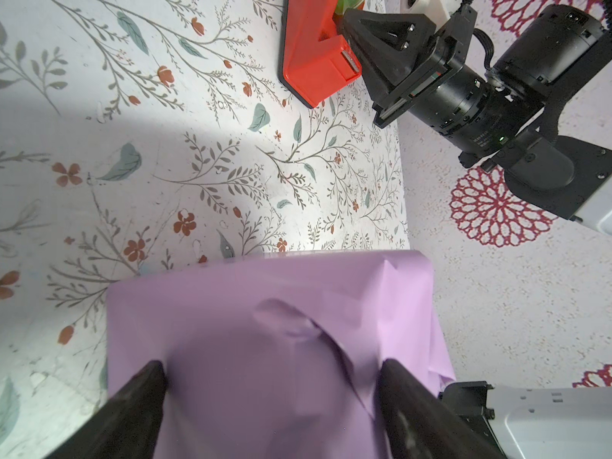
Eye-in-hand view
Q: Are my fingertips within 16 centimetres of the red tape dispenser?
A. No B. Yes
A: A
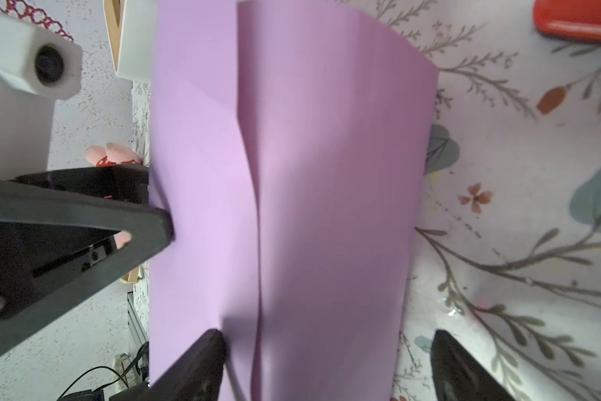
Q: Are my fingertips within 3 centimetres of the lilac sheet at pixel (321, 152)?
A. Yes B. No
A: B
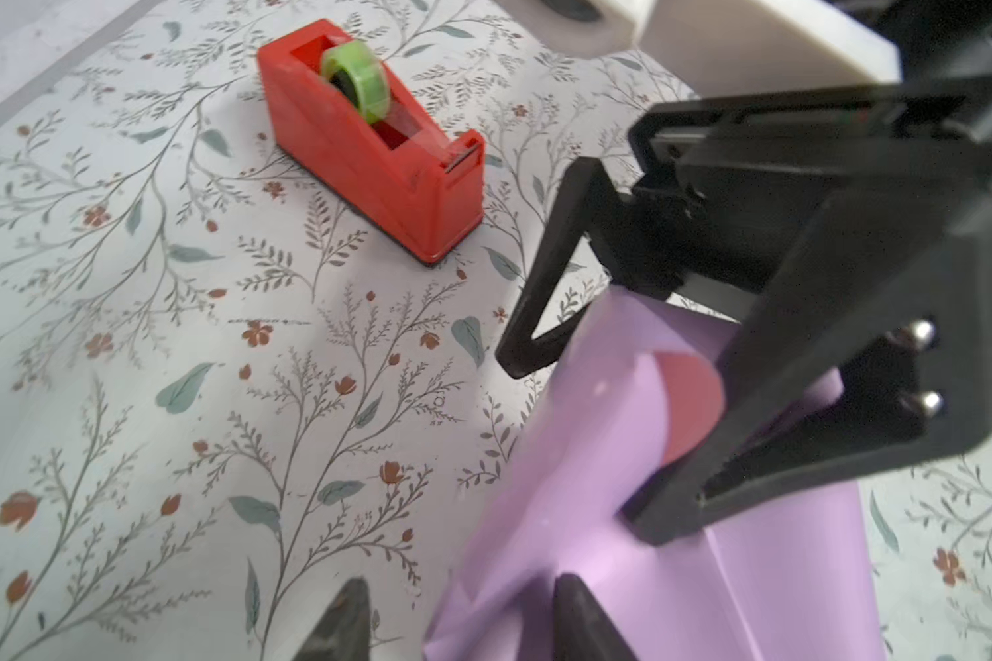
Q: Are my fingertips within 40 centimetres of the green tape roll?
A. Yes B. No
A: A
